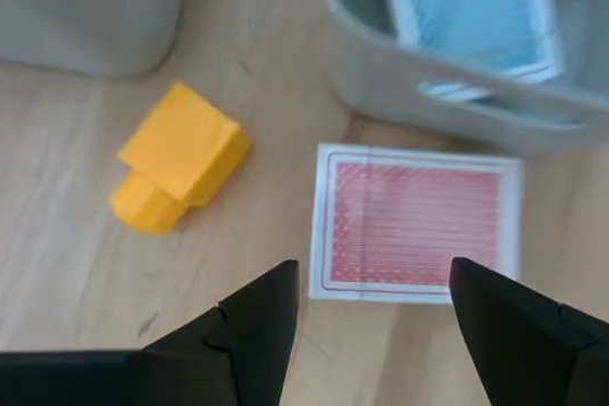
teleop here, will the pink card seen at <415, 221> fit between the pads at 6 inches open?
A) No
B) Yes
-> B) Yes
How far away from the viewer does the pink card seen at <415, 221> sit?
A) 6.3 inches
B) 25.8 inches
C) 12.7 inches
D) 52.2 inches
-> A) 6.3 inches
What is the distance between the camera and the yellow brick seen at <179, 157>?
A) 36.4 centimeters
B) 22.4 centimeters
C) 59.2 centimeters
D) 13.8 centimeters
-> D) 13.8 centimeters
